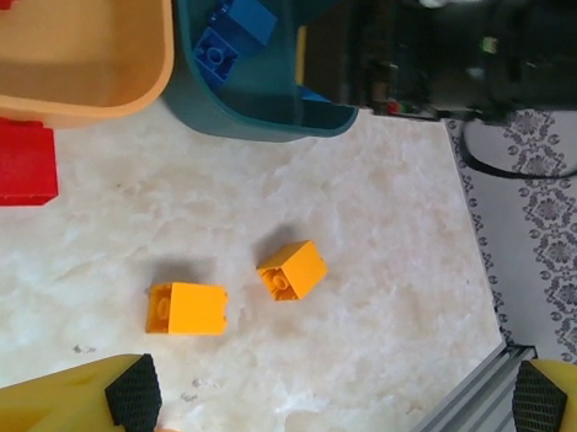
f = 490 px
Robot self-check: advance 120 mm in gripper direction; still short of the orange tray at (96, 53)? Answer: yes
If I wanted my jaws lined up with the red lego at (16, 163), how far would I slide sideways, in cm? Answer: 16.7 cm left.
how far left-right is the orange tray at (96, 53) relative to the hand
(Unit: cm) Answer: Something like 15.9 cm left.
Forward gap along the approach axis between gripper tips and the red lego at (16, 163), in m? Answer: 0.164 m.
